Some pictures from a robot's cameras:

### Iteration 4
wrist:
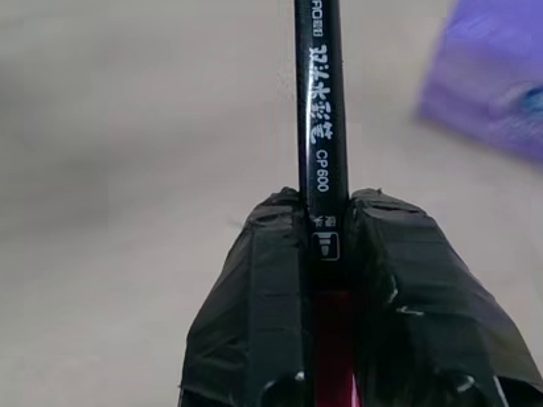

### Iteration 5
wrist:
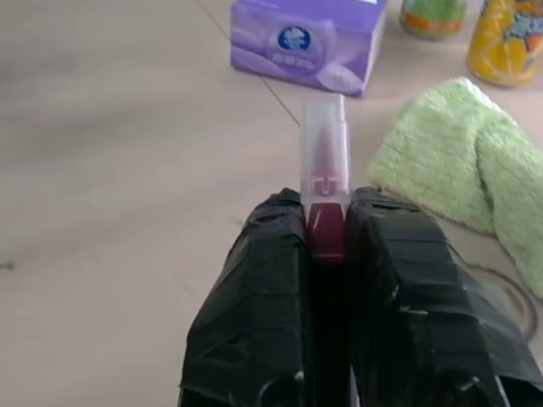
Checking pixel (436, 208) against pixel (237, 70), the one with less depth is pixel (436, 208).
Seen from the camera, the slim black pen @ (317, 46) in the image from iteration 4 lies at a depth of 94 millimeters.
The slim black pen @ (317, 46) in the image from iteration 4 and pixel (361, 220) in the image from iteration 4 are 34 millimeters apart.
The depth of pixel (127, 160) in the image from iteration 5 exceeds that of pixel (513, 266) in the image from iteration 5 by 52 millimeters.
